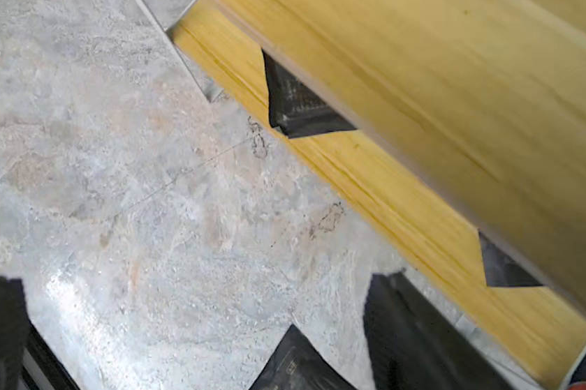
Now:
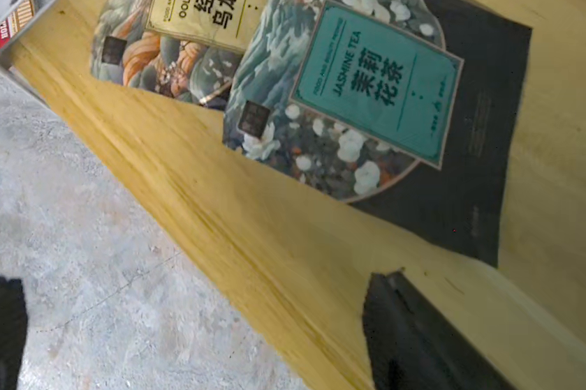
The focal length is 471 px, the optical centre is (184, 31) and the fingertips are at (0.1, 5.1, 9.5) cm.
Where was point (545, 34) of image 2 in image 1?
out of view
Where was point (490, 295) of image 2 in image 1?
[533, 28]
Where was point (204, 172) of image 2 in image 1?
out of view
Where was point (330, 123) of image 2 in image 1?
out of view
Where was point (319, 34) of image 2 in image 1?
out of view
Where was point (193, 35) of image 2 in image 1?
out of view
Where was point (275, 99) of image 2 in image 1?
out of view
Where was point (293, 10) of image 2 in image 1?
out of view
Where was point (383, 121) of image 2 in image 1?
out of view
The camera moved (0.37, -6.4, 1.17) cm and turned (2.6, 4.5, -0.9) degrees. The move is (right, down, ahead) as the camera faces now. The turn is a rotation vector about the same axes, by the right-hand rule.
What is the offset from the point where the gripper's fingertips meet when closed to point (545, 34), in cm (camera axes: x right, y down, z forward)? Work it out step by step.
In image 1: out of view, so can't triangulate
Depth by eye ~ 16.1 cm
Right of the camera = (x - centre x) * depth / focal length = (545 - 184) * 16.1 / 471 = 12.3 cm
Down from the camera = (y - centre y) * depth / focal length = (34 - 31) * 16.1 / 471 = 0.1 cm
Offset = (right, down, depth) - fingertips = (12.3, 0.1, 16.1) - (0.1, 5.1, 9.5) = (12.2, -5.0, 6.6) cm
Would closing now pinch that exact spot? no
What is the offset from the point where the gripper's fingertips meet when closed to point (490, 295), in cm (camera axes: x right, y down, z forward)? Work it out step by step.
In image 1: (533, 28)
Lens distortion: small
Without the rotation = (533, 28) rotated by (-2.6, -4.5, 0.9) degrees = (479, 54)
Shift in y = 54 - 295 = -241 px
Pixels from centre = 54 - 31 = 23 px
Depth = (focal length * move down - pixels from centre * move ahead) / shift = (471 * (-6.4) - 23 * 1.17) / (-241) = (-3014.4 - 26.91) / (-241) = -3041.31 / (-241) = 12.6 cm
Right of the camera ~ 8.2 cm
Down from the camera ~ 6.6 cm
Offset = (right, down, depth) - fingertips = (8.2, 6.6, 12.6) - (0.1, 5.1, 9.5) = (8.1, 1.5, 3.1) cm
Would closing now pinch that exact spot? no
